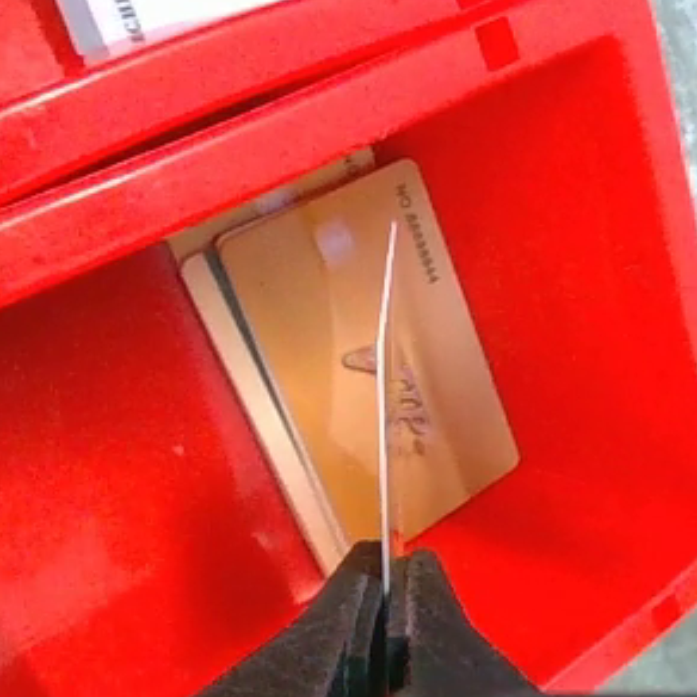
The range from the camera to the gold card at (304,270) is 211 mm.
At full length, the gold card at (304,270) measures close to 85 mm.
